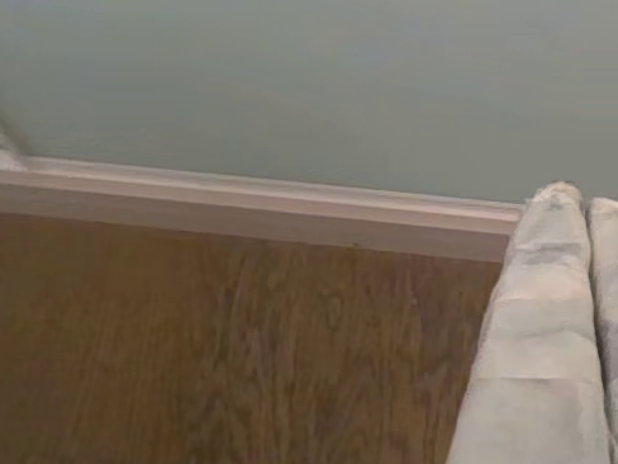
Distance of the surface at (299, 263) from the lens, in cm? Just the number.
81.1
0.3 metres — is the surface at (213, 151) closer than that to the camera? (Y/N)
N
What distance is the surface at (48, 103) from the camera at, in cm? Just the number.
72.6
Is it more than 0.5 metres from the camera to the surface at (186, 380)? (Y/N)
Y
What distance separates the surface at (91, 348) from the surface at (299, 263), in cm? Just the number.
20.0
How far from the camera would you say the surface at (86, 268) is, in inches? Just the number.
33.3
